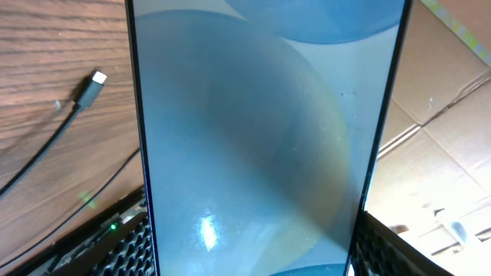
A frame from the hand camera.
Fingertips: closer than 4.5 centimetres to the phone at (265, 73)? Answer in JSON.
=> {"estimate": false}
